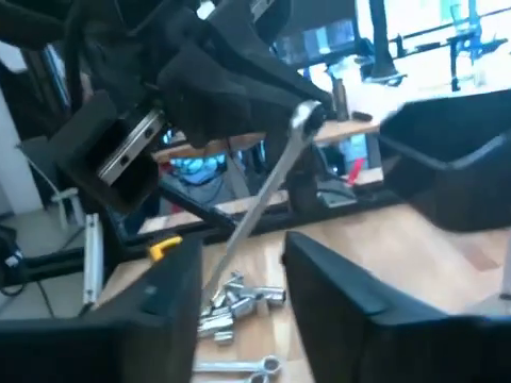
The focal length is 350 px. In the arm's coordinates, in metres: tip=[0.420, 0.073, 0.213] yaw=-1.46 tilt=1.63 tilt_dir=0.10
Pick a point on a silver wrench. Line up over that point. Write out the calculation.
Silver wrench: at (301, 137)
Spot straight below the gripper: below the image
Gap right in the image ≈ 0.030 m
Gap up in the image ≈ 0.063 m
Image right, in the arm's axes = (cos(yaw), sin(yaw)) = (cos(-1.46), sin(-1.46)) = (0.111, -0.994)
Image up, in the arm's axes = (-sin(yaw), cos(yaw)) = (0.994, 0.111)
Move = gap right × image right + gap up × image up = 0.030 × (0.111, -0.994) + 0.063 × (0.994, 0.111) = (0.066, -0.023) m
New position = tip + move = (0.420, 0.073) + (0.066, -0.023) = (0.486, 0.050) m
Distance to move = √(0.066² + (-0.023)²) = 0.070 m
Lined up before the move (within 0.02 m)? 0.070 ≥ 0.02, so no
